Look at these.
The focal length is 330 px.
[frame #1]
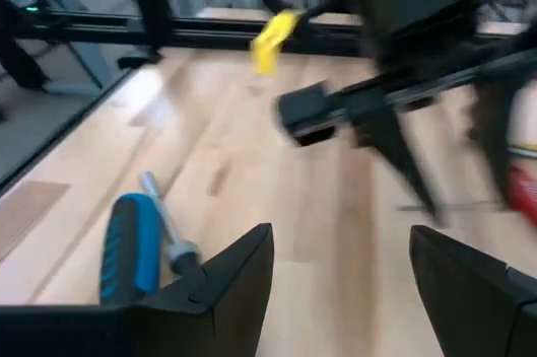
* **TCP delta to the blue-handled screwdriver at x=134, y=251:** 0.122 m left / 0.055 m down / 0.079 m forward.
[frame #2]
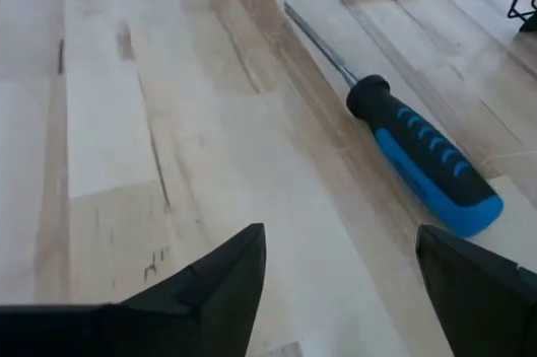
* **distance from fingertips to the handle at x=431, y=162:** 0.097 m.
